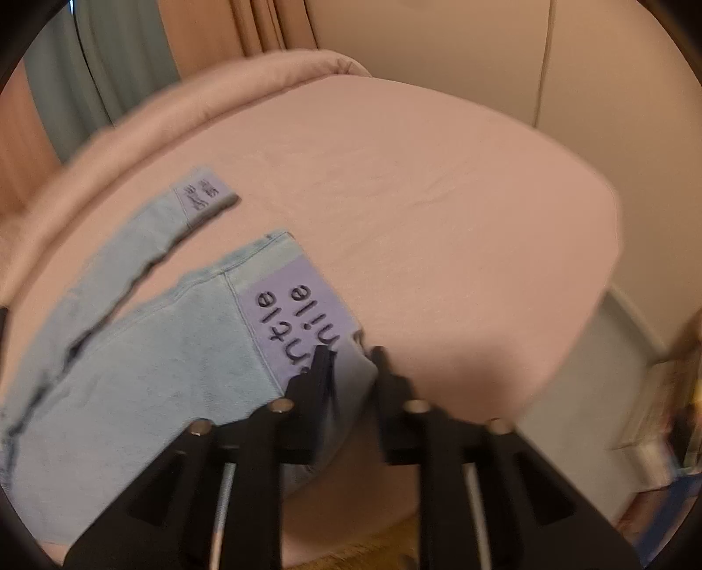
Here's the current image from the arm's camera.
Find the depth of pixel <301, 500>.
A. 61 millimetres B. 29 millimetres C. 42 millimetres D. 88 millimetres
D.

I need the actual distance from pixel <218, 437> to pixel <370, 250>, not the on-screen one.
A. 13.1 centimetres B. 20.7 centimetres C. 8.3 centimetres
A.

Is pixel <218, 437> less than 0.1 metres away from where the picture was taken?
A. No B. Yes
B.

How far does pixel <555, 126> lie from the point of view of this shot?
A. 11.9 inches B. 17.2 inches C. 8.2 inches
B.

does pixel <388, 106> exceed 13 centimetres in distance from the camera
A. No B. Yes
B.

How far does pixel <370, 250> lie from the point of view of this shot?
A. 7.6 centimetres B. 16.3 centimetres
B.

